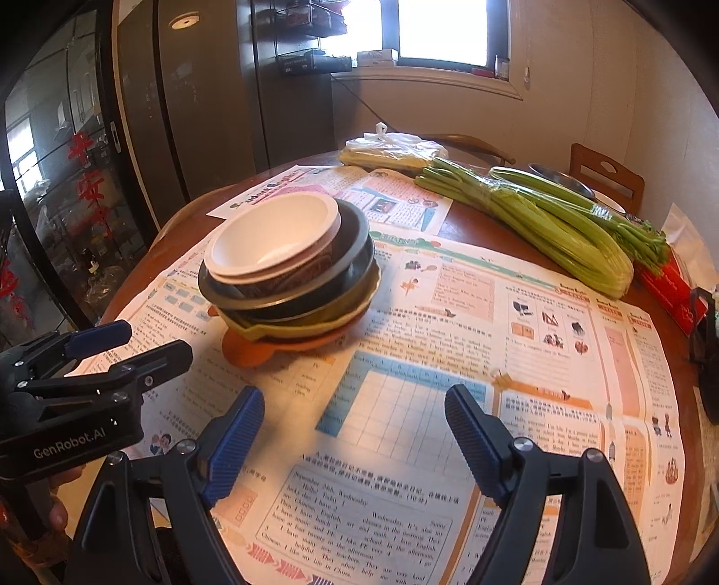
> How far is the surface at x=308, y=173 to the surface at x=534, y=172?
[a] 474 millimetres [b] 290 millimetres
[a]
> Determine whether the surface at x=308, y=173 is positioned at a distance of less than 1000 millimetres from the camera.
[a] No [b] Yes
[b]
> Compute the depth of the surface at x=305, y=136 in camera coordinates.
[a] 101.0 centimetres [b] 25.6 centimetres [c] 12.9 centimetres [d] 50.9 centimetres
[a]
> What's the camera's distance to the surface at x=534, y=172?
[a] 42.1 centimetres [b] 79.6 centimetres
[a]
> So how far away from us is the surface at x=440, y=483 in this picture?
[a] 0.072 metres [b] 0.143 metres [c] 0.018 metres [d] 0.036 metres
[b]
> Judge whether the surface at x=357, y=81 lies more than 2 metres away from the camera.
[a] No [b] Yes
[a]
